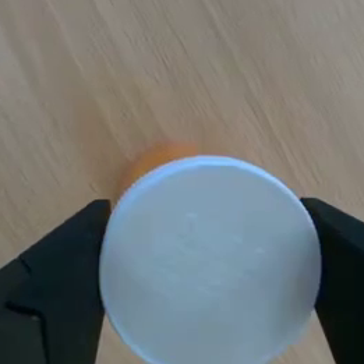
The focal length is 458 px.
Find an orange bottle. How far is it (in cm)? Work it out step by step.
Location: (208, 264)
Edge pixels: (102, 243), (317, 291)
Size in the image = sqrt((317 - 102)^2 + (291 - 243)^2) = 220 px
Real size ≈ 4.3 cm
Distance = focal length * real size / size in the image = 458 * 4.3 / 220 = 9.0 cm
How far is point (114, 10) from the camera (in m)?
0.146
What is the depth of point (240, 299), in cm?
8.8
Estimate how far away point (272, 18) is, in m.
0.151
